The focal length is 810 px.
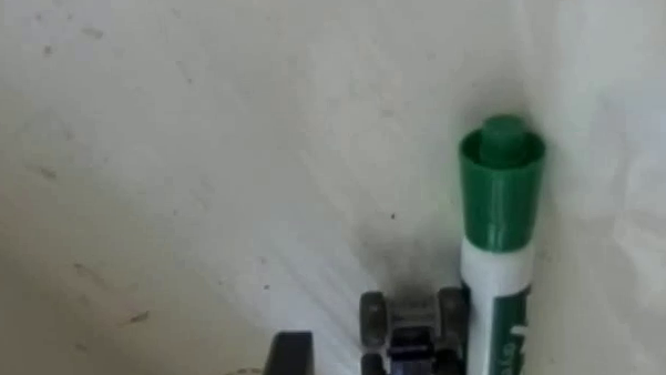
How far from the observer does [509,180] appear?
0.536 ft

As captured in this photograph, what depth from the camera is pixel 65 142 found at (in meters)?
0.176

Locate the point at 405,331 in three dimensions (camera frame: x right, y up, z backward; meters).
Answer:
(0.018, -0.035, -0.195)

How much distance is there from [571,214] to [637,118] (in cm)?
2.8

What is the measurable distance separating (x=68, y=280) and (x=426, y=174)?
0.089 meters

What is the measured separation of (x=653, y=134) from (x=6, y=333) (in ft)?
0.529

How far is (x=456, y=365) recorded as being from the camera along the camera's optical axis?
7.82 inches

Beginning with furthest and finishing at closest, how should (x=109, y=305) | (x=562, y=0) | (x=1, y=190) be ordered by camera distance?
(x=109, y=305)
(x=1, y=190)
(x=562, y=0)

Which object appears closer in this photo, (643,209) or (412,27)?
(412,27)

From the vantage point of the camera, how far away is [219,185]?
18.2 centimetres

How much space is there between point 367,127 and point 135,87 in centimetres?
4.8

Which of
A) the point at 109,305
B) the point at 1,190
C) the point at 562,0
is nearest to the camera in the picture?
the point at 562,0

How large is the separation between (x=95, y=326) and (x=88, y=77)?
0.070 meters

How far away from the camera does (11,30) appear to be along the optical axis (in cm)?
16.1

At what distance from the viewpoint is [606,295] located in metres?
0.200

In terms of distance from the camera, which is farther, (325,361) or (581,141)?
(325,361)

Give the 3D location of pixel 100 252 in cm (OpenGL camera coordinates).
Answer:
(-5.4, -1.5, -19.3)

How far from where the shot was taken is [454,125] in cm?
17.4

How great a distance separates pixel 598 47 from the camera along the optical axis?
0.160 m

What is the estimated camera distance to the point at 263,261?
195mm

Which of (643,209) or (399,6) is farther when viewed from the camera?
(643,209)

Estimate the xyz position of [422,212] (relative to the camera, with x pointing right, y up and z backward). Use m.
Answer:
(0.021, -0.006, -0.187)

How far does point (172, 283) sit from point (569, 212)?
0.096 metres
